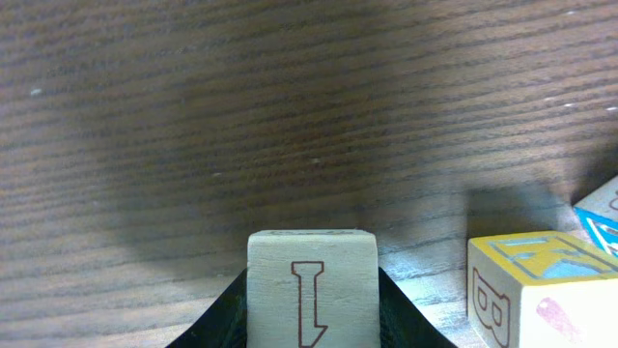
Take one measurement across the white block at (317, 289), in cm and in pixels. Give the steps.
True span ≈ 3.1 cm
Edges: (247, 289), (378, 289)
Apparent span = 378 - 247 = 131 px
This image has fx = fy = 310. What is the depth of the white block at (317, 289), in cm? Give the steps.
Distance = focal length × true span / apparent span = 310 × 3.1 / 131 = 7.3 cm
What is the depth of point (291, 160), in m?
0.10
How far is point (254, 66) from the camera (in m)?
0.09
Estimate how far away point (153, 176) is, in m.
0.10
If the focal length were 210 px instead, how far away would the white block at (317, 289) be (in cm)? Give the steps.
Distance = focal length × true span / apparent span = 210 × 3.1 / 131 = 5.0 cm
